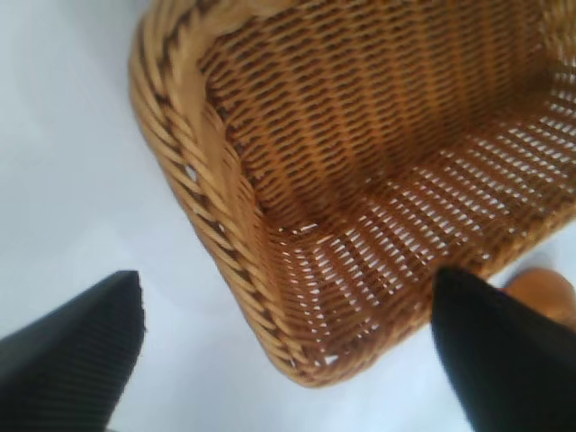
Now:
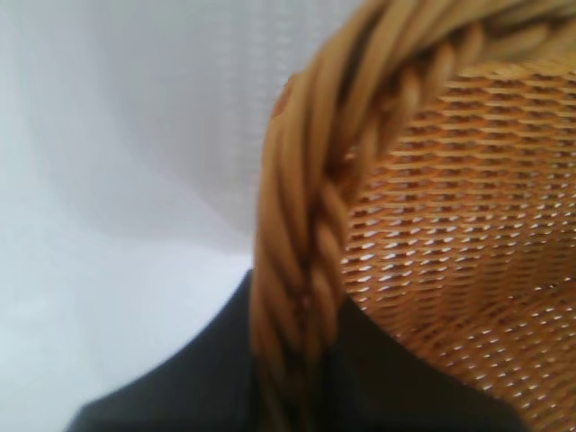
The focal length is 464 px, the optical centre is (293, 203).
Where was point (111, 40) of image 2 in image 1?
out of view
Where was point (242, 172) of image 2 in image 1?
out of view
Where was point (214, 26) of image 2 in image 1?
out of view
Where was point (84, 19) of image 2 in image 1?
out of view
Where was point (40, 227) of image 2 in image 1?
out of view
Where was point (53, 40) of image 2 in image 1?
out of view
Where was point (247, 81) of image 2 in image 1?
out of view
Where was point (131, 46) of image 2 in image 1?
out of view
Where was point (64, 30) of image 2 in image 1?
out of view
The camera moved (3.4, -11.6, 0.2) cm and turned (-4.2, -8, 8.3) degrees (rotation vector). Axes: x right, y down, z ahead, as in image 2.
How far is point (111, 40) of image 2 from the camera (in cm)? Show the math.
Same point in image 1: out of view, so can't triangulate
Depth by eye ≈ 17.8 cm
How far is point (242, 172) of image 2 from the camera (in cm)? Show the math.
Same point in image 1: out of view, so can't triangulate
Depth by eye ≈ 21.9 cm
